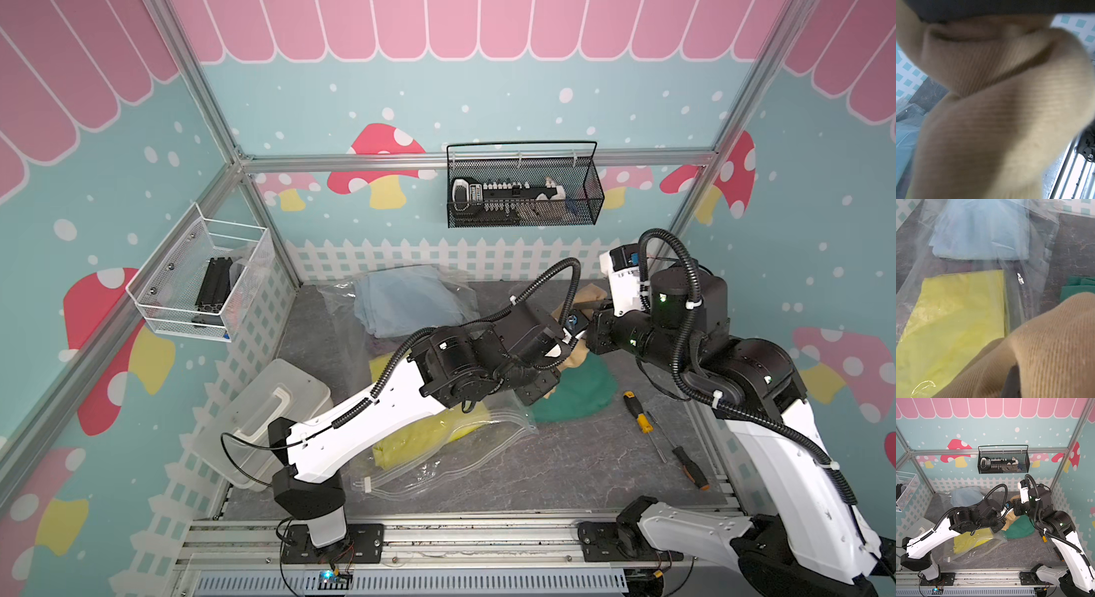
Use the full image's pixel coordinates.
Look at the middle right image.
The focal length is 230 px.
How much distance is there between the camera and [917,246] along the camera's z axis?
77.8 cm

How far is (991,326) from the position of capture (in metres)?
0.530

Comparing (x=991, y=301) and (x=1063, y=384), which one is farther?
(x=991, y=301)

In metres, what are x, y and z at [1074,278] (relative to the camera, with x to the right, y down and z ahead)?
(0.208, -0.050, 0.566)

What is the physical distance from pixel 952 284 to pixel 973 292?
0.067 m

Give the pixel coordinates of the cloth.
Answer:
[1083, 357]

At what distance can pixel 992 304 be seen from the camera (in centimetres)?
55.0

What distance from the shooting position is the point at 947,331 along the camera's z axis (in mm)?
557

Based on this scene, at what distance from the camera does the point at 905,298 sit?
2.263 feet

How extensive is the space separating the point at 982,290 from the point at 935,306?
11.9 centimetres

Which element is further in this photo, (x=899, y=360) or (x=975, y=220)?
(x=975, y=220)

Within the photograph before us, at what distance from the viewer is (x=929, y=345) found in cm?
56.1

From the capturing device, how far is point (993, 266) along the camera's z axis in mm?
600

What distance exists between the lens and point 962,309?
0.568m

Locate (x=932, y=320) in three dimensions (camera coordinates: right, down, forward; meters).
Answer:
(-0.142, 0.043, 0.583)

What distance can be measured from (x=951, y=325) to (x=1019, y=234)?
26.9 centimetres

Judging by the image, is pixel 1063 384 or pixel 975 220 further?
pixel 975 220

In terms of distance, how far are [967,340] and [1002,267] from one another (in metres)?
0.189
